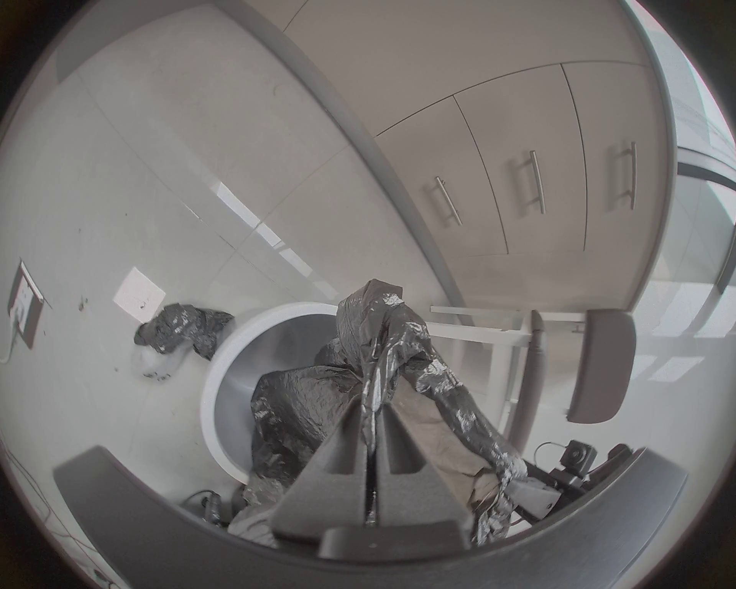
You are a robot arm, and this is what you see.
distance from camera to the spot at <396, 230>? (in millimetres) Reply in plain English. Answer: The spot at <396, 230> sits 666 millimetres from the camera.
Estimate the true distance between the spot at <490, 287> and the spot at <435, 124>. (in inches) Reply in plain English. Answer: The segment joining the spot at <490, 287> and the spot at <435, 124> has a length of 22.6 inches.
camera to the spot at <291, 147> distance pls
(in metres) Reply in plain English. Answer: The distance from the camera to the spot at <291, 147> is 0.389 metres.
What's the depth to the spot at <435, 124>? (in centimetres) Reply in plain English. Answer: The distance between the lens and the spot at <435, 124> is 33.2 centimetres.
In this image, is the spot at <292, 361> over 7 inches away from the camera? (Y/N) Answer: Y
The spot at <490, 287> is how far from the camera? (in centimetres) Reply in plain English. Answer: Along the camera's viewing axis, the spot at <490, 287> is 67.5 centimetres out.
